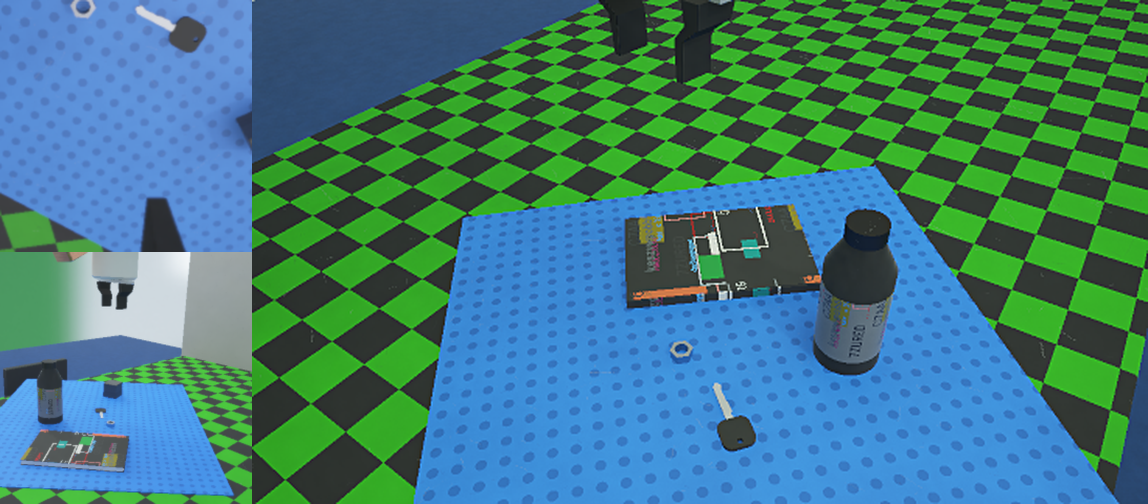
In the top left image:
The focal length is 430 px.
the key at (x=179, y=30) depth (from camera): 33.6 cm
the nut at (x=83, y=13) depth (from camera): 32.2 cm
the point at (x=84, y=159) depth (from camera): 39.3 cm
